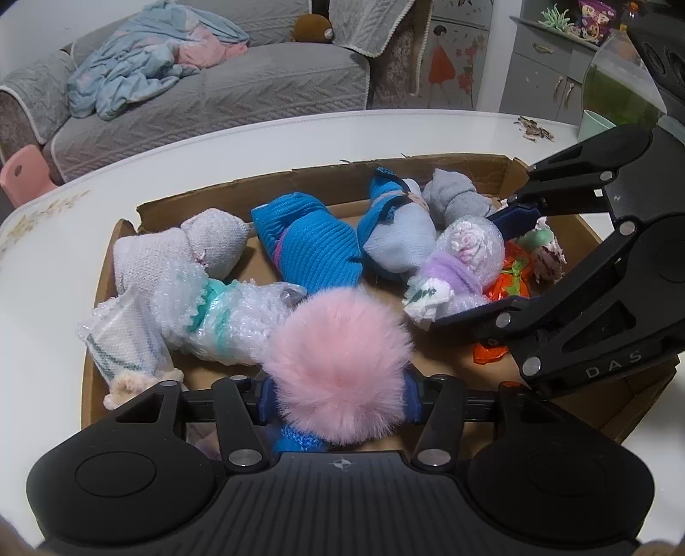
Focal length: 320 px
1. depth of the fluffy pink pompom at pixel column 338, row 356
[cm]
11.7 cm from the camera.
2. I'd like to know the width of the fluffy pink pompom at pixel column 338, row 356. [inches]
2.1 in or so.
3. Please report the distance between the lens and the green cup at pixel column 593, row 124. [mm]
302 mm, roughly.
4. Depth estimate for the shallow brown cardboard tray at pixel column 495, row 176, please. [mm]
Maybe 259 mm.
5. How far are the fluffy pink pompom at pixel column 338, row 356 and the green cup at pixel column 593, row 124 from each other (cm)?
It's about 47.9 cm.
